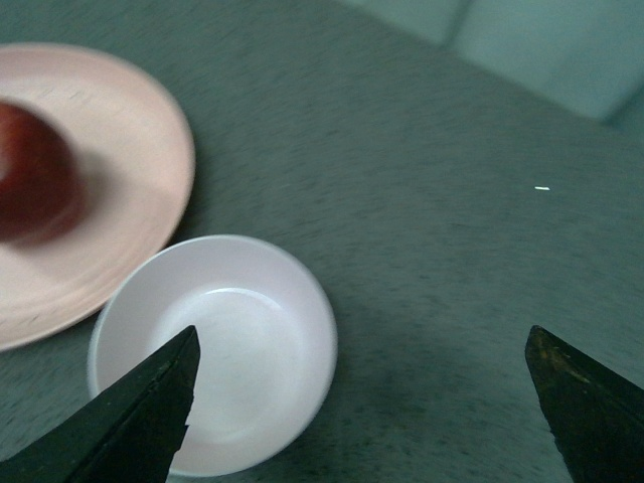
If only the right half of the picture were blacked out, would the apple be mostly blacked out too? No.
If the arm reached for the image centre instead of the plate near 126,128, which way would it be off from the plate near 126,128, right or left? Right.
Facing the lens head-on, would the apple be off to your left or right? Right.
